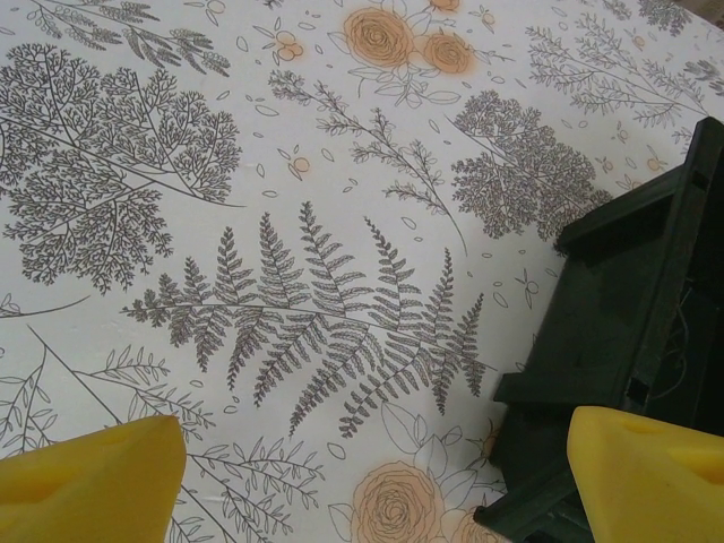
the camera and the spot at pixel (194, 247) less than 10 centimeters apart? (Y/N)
N.
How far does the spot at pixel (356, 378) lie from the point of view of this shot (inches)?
7.5 inches.
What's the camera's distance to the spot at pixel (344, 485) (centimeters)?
17.9 centimeters.
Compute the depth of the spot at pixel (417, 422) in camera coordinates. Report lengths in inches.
7.6 inches.
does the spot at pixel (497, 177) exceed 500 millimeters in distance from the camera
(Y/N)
N.
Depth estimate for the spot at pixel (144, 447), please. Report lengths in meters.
0.081 meters.
